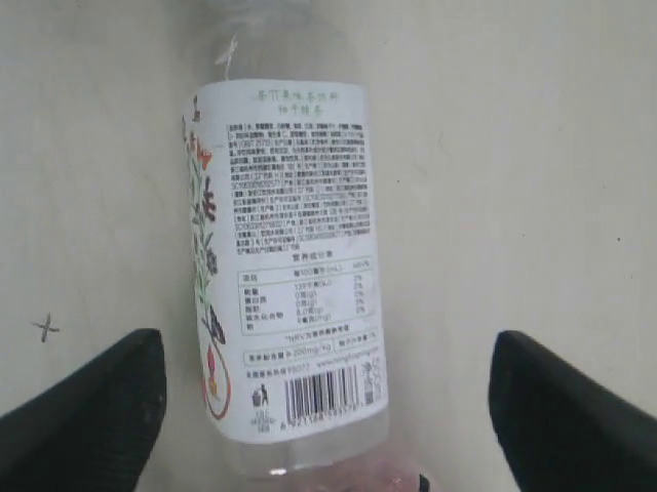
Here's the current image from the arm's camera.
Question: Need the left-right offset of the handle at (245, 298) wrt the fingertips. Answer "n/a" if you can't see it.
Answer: n/a

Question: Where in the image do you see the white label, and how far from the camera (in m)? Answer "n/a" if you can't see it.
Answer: (293, 268), 0.153 metres

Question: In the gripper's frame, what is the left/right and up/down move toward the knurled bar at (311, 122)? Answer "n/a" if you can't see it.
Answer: n/a

